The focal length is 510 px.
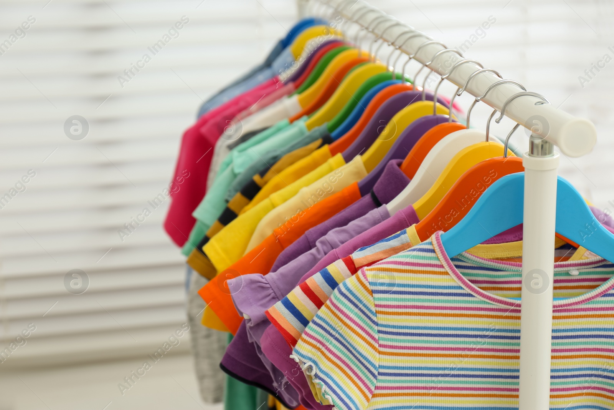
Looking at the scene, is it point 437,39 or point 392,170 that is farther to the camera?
point 437,39

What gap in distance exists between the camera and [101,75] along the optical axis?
2.03m

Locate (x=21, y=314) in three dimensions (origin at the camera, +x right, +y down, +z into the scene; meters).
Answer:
(-1.23, 0.47, 2.20)

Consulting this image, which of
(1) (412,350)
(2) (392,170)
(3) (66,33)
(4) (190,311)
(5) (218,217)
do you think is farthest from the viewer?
(3) (66,33)

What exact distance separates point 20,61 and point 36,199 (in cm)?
54

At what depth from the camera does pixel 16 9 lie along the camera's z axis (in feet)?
6.31

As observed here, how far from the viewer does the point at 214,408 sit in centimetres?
211

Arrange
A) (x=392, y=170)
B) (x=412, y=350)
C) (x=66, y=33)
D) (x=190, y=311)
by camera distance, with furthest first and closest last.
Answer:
1. (x=66, y=33)
2. (x=190, y=311)
3. (x=392, y=170)
4. (x=412, y=350)

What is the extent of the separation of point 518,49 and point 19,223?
216 centimetres

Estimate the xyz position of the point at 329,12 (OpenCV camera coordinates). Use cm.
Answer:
(9, -75, 200)

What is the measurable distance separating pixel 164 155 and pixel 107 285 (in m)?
0.63

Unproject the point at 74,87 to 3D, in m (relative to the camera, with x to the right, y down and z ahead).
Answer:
(-0.91, -0.46, 2.02)

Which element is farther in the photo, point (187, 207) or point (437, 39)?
point (437, 39)

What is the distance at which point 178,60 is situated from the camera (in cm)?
202

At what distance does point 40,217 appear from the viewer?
2119 millimetres

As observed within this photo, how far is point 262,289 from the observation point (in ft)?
2.28

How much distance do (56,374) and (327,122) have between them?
1.97m

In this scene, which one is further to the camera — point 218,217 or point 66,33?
point 66,33

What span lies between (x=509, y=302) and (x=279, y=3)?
67.9 inches

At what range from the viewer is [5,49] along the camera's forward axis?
194 cm

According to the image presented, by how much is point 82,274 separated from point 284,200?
161cm

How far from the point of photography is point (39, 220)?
2115 millimetres

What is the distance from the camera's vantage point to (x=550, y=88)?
213 centimetres
